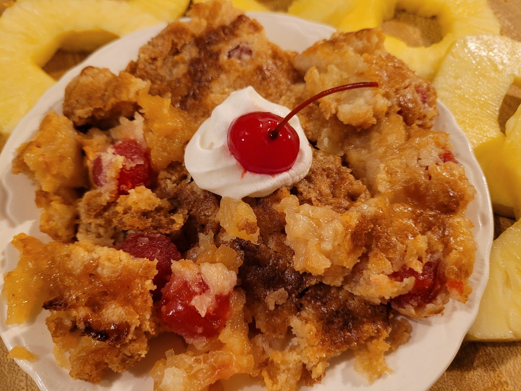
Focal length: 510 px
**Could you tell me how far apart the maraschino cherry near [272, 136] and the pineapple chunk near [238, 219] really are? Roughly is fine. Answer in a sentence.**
The distance is about 3 cm.

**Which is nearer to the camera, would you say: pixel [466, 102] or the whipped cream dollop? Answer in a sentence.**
The whipped cream dollop is closer.

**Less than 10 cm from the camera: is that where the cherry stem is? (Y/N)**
N.

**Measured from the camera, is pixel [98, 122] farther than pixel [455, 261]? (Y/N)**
Y.

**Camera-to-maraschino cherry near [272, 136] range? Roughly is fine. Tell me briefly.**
About 15 cm from the camera.

